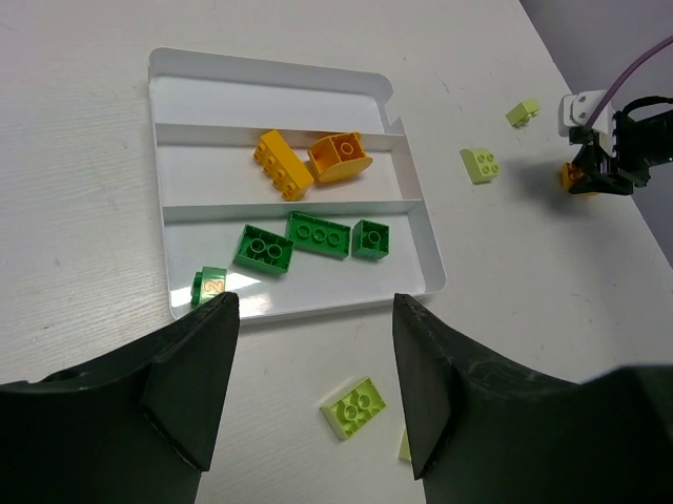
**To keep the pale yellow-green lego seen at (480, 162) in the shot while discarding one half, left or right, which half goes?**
Left

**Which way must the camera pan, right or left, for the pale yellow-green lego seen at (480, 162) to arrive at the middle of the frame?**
Right

